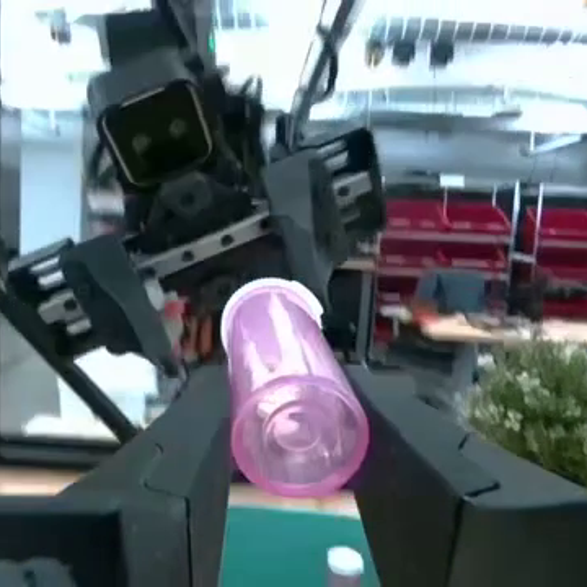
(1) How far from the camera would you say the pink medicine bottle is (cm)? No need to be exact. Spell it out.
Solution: Nine centimetres.
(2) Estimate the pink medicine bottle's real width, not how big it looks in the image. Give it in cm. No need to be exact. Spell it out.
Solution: Two centimetres.
